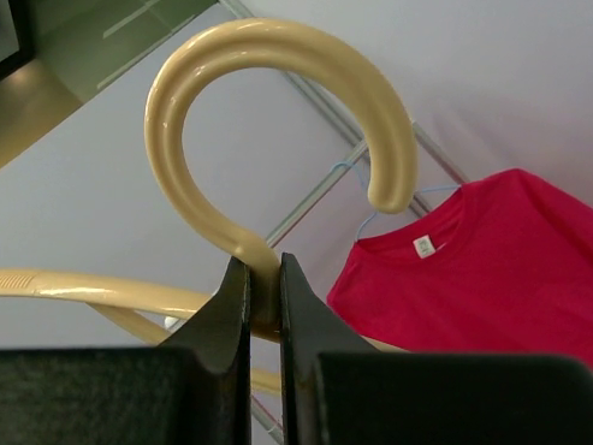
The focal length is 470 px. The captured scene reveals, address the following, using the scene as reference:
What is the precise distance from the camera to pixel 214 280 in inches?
36.59

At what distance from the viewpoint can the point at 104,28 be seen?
6.946 feet

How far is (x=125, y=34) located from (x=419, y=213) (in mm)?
1692

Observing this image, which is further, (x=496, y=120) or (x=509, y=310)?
(x=496, y=120)

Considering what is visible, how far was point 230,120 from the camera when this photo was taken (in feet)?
3.21

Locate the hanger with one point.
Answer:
(278, 45)

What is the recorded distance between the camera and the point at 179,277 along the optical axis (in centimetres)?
90.8

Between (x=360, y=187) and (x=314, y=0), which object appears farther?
(x=360, y=187)

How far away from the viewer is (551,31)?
657 mm

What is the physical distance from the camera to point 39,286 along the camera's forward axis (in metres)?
0.16

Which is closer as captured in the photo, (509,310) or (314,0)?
(509,310)

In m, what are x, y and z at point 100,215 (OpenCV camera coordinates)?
(-0.372, -0.013, 0.873)

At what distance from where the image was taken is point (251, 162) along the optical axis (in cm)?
97.8

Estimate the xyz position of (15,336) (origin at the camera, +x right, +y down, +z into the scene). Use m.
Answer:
(-0.490, 0.198, 0.798)

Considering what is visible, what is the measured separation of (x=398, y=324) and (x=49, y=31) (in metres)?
2.26

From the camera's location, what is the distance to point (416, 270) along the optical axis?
0.78 meters

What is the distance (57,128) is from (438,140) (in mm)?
740

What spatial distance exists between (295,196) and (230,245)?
878 mm
